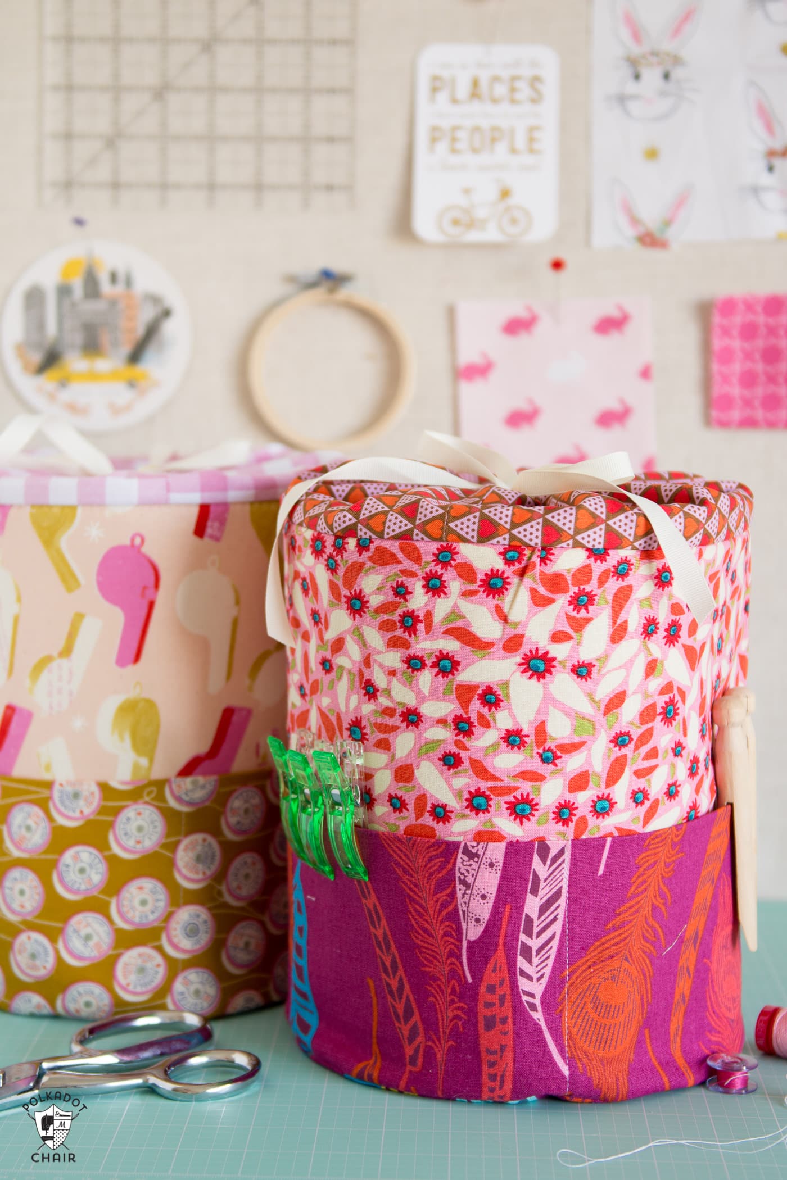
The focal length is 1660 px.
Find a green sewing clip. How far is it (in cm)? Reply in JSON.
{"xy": [340, 815], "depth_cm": 61.6}
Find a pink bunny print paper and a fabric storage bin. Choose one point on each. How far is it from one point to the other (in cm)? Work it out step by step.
Pink bunny print paper: at (557, 379), depth ≈ 81.1 cm
Fabric storage bin: at (520, 784), depth ≈ 59.9 cm
Offset across the image ≈ 17.6 cm
Depth offset = 81.1 - 59.9 = 21.2 cm
Total distance = √(offset across the image² + depth offset²) = √(17.6² + 21.2²) = 27.6 cm
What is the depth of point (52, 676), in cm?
67.6
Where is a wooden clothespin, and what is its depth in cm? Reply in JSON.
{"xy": [738, 794], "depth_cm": 63.5}
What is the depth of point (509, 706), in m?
0.595
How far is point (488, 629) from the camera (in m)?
0.591
